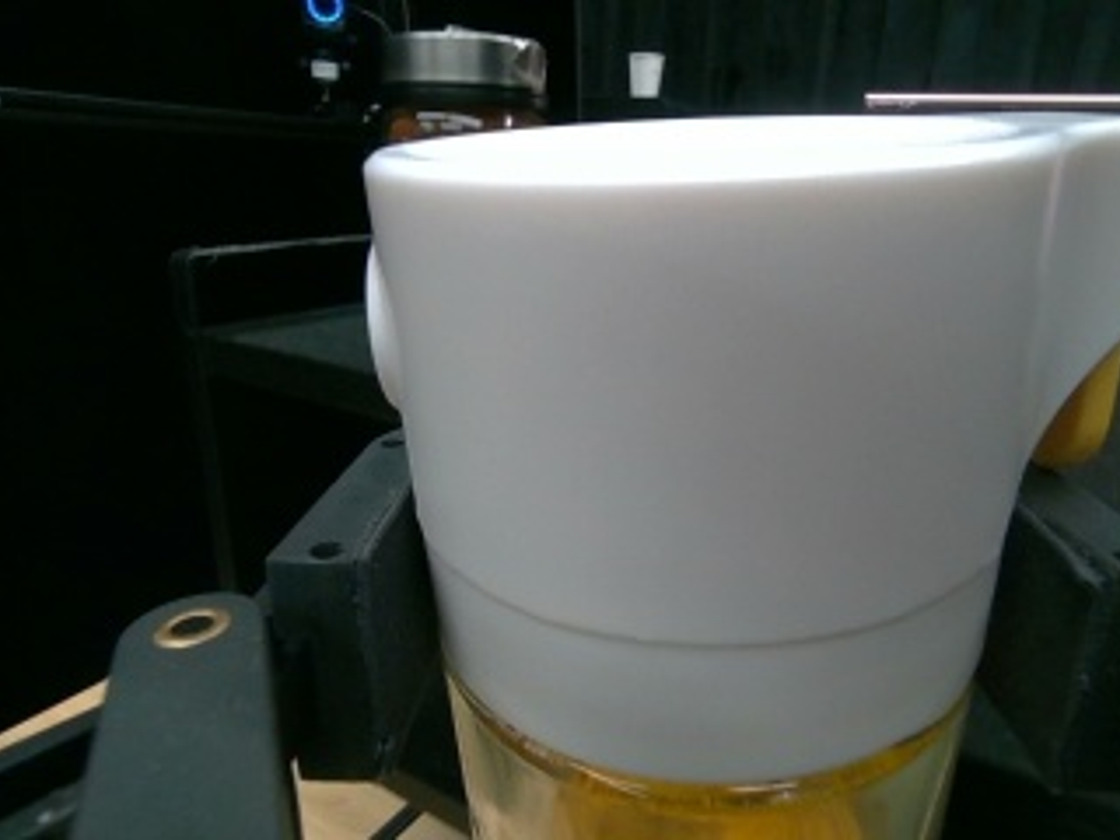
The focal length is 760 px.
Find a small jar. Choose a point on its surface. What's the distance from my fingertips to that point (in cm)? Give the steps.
Where the fingertips would meet: at (682, 464), depth ≈ 11.2 cm
Small jar: at (460, 78), depth ≈ 23.7 cm
Ahead = object depth − fingertip depth = 23.7 − 11.2 = 12.5 cm
Right of the fingertips ≈ -5.9 cm
Down from the fingertips ≈ -11.3 cm
Straight-line distance = √(ahead² + right² + down²) = √(12.5² + (-5.9)² + (-11.3)²) = 17.9 cm
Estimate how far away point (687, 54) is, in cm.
198.1
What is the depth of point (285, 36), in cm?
125.7
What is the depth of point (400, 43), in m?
0.235
